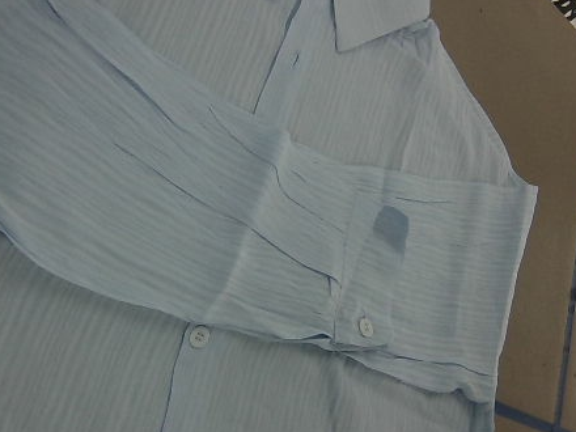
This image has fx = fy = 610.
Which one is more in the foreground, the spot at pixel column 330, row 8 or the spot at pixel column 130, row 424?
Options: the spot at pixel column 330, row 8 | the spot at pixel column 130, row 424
the spot at pixel column 130, row 424
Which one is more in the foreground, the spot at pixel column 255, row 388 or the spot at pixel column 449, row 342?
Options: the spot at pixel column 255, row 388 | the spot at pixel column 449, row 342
the spot at pixel column 255, row 388
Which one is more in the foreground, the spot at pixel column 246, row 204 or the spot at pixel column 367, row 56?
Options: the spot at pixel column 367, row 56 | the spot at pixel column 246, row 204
the spot at pixel column 246, row 204
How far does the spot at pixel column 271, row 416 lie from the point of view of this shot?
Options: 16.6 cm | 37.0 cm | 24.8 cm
37.0 cm
